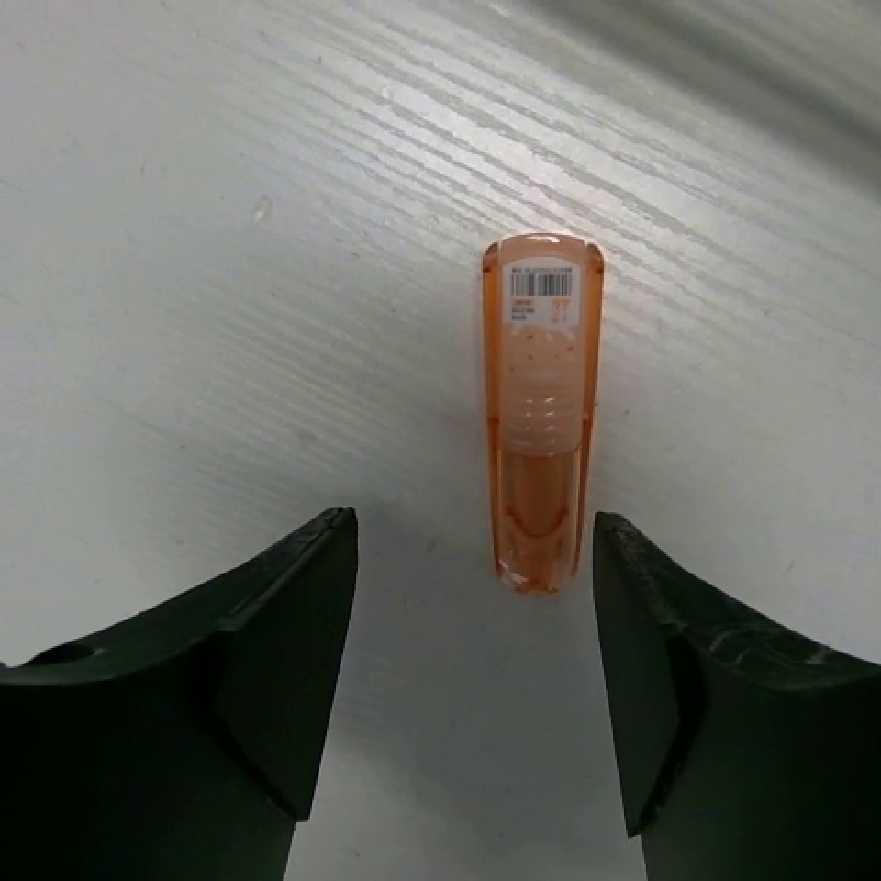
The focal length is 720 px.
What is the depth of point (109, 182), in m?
0.165
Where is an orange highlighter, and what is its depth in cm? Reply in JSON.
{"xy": [542, 413], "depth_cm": 16.4}
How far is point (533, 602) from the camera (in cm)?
18.7
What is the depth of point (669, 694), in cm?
7.9
